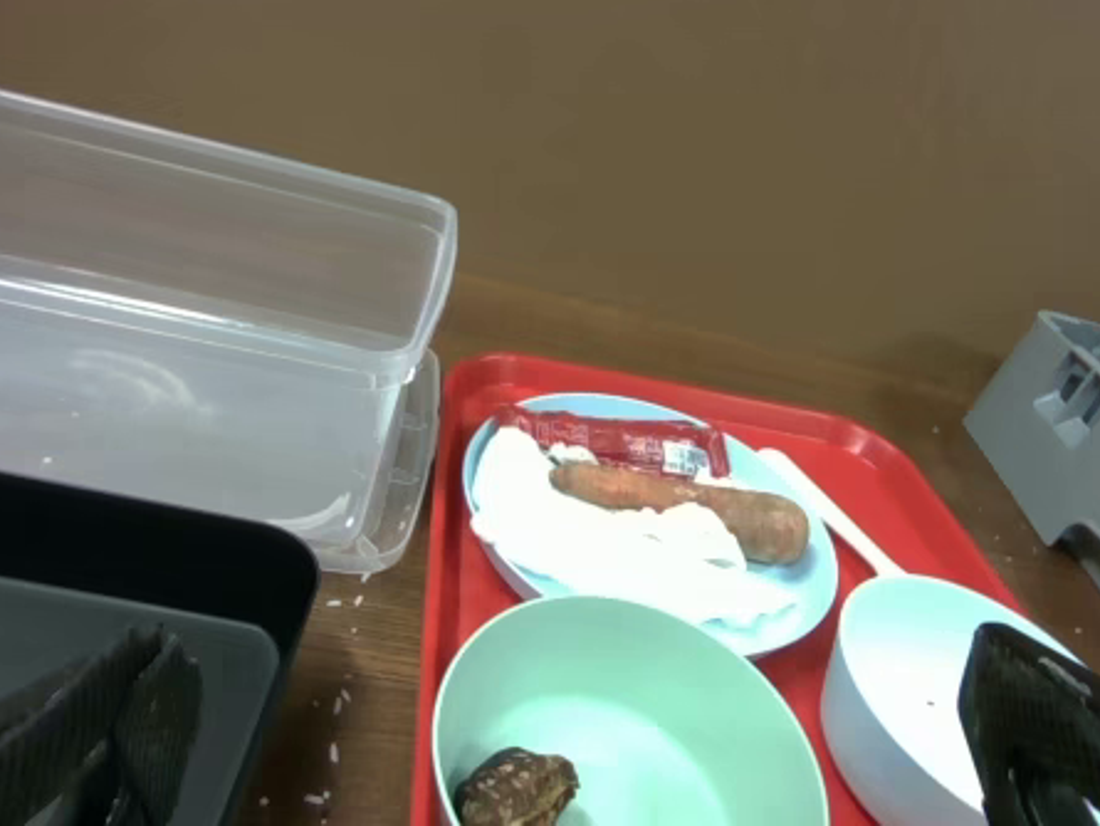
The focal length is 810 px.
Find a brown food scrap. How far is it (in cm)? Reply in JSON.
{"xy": [520, 787], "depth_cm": 24.2}
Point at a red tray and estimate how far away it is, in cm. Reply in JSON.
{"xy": [866, 476], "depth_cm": 50.9}
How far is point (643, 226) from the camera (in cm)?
60.8
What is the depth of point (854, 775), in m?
0.292
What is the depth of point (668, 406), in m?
0.509
